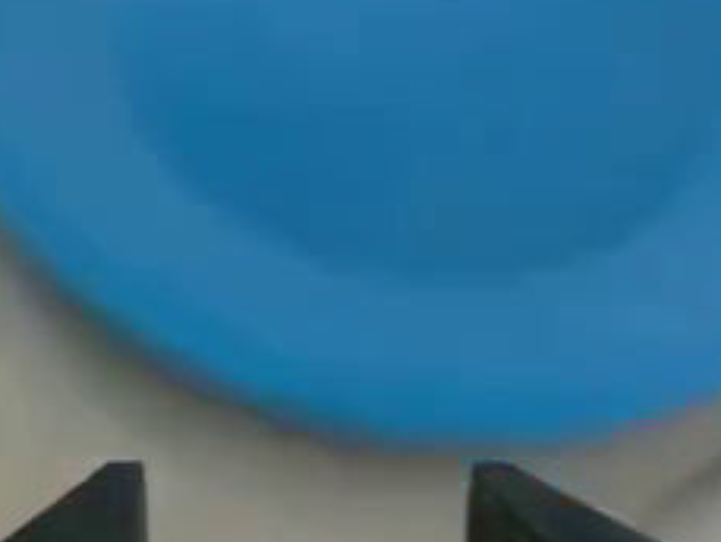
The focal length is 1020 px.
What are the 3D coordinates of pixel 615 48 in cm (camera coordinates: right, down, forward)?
(5.7, -5.0, 24.4)

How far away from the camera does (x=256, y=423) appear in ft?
0.659

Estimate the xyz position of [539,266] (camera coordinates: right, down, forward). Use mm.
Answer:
(36, -1, 218)

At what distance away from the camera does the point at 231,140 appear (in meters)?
0.218

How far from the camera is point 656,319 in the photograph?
0.209m

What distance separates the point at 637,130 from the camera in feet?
0.778

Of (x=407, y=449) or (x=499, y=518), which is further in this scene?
(x=407, y=449)

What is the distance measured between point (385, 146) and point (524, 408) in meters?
0.066

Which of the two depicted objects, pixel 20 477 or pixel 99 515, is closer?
pixel 99 515

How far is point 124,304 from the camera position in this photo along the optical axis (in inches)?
7.26

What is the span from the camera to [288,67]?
0.745 ft

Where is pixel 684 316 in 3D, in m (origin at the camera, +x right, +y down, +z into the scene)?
(0.062, 0.009, 0.210)

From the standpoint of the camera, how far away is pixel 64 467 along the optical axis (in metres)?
0.190

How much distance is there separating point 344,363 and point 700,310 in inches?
2.83

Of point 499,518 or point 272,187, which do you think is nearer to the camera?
point 499,518

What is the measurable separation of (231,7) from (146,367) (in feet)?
0.276

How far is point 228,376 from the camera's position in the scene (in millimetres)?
185

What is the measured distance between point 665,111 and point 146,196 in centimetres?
11.7

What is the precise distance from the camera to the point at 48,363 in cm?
19.6

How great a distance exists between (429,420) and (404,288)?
33 mm

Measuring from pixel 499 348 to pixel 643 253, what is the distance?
41mm
